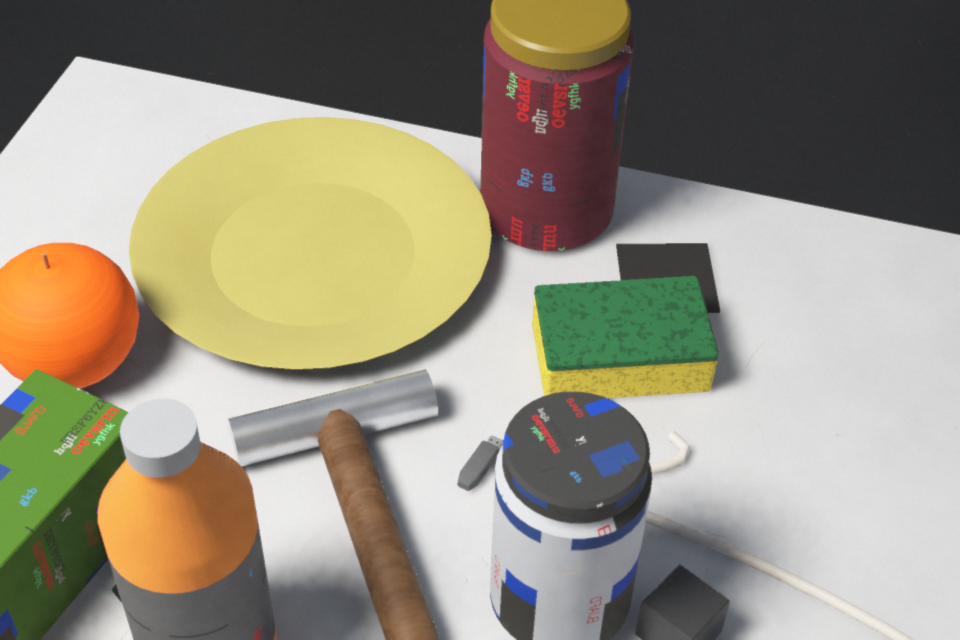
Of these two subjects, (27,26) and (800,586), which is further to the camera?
(27,26)

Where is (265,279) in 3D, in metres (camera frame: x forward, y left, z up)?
(0.868, 0.128, 0.024)

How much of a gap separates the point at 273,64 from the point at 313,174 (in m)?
1.45

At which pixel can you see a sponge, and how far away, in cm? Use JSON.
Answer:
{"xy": [624, 337], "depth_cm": 80.3}

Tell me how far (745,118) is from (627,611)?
1648mm

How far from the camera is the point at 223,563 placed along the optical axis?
606 millimetres

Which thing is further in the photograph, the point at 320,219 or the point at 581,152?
the point at 320,219

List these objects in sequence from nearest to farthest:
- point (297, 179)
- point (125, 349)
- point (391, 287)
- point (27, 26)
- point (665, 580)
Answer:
point (665, 580), point (125, 349), point (391, 287), point (297, 179), point (27, 26)

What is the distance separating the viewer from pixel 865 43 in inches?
94.19

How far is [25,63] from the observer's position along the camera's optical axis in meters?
2.31

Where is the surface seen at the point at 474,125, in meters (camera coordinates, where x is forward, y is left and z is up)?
(2.232, 0.008, 0.298)

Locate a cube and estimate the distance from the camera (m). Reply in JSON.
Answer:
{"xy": [682, 609], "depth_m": 0.691}

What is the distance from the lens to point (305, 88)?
7.496 ft

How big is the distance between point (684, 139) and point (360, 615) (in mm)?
1601

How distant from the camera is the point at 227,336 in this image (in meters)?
0.82

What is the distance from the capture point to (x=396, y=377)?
79.2 centimetres

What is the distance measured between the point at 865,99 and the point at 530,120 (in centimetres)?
160.5

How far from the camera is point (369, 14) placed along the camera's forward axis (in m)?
2.42

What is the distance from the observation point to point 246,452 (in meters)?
0.76
